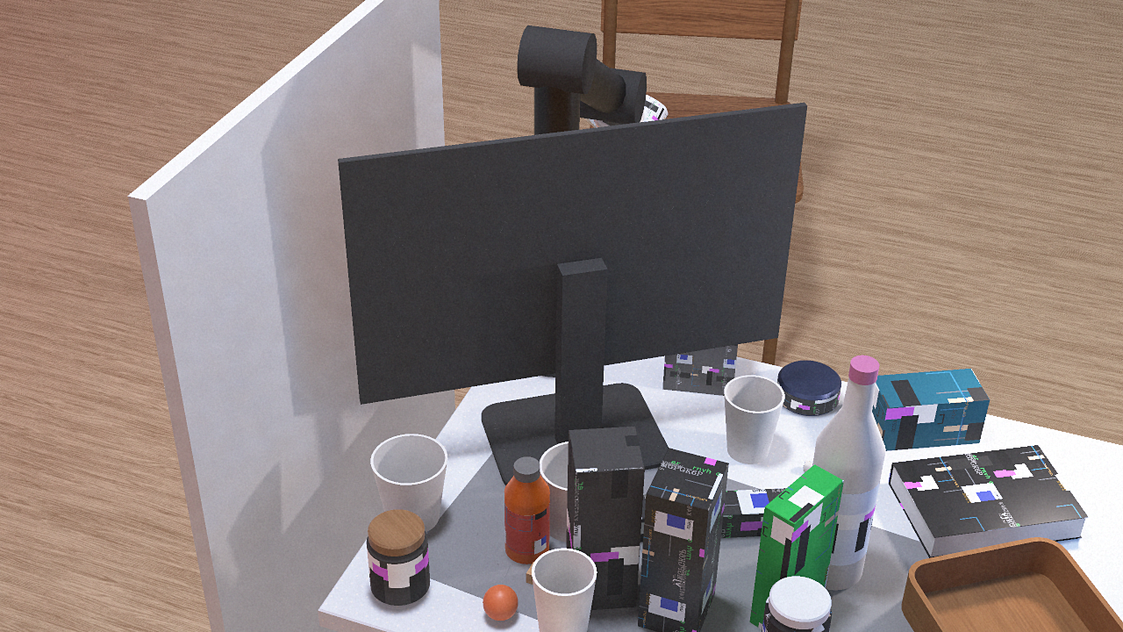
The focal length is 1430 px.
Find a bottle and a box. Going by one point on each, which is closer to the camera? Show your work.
Bottle: pixel (526, 513), depth ≈ 163.0 cm
Box: pixel (929, 409), depth ≈ 181.7 cm
Depths: 163.0 < 181.7
Answer: bottle
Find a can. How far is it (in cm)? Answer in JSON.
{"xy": [810, 387], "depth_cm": 190.0}
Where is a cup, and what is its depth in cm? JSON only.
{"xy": [411, 467], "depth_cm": 174.0}
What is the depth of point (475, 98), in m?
4.12
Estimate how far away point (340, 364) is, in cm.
183.5
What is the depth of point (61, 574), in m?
2.59
